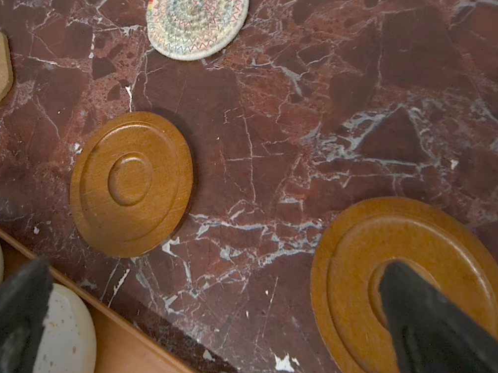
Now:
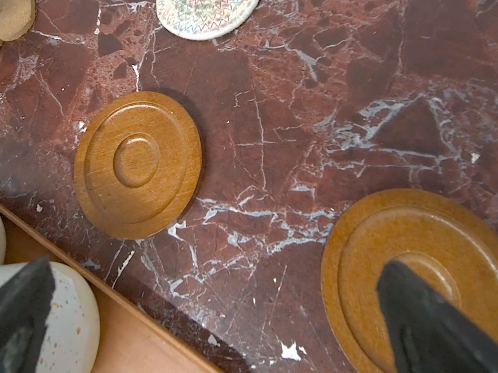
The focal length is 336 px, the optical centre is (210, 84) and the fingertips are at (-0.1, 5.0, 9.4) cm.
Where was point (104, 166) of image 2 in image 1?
[99, 186]
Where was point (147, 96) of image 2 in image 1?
[140, 116]
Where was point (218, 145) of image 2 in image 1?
[209, 161]
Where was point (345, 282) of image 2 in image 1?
[334, 291]
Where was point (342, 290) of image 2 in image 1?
[331, 299]
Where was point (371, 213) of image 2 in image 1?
[356, 222]
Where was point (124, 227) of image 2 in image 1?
[119, 246]
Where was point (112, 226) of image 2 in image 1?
[107, 245]
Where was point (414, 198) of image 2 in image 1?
[397, 206]
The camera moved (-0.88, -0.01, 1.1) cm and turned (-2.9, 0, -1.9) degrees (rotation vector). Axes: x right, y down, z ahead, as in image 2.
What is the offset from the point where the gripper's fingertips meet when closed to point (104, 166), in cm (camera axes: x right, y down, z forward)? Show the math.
Match in image 1: (99, 186)
Lens distortion: small
Corrected for the turn = (99, 186) rotated by (2.9, 0, 1.9) degrees = (98, 164)
Parallax in x = 98 - 104 = -6 px, too small to triangulate
Depth by eye: about 27.5 cm
Right of the camera: about -8.6 cm
Down from the camera: about 6.3 cm
Offset = (right, down, depth) - fingertips = (-8.6, 6.3, 27.5) - (-0.1, 5.0, 9.4) = (-8.5, 1.3, 18.1) cm
Would the fingertips close on that exact spot? no
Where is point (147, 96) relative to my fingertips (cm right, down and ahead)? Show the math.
Match in image 1: (140, 116)
Lens distortion: small
Corrected for the turn = (140, 116) rotated by (2.9, 0, 1.9) degrees = (139, 97)
Parallax in x = 139 - 147 = -8 px, too small to triangulate
Depth by eye: about 28.2 cm
Right of the camera = (x - centre x) * depth / focal length = (147 - 210) * 28.2 / 336 = -5.3 cm
Down from the camera = (y - centre y) * depth / focal length = (96 - 84) * 28.2 / 336 = 1.0 cm
Offset = (right, down, depth) - fingertips = (-5.3, 1.0, 28.2) - (-0.1, 5.0, 9.4) = (-5.2, -4.0, 18.8) cm
Would the fingertips close on that exact spot? no
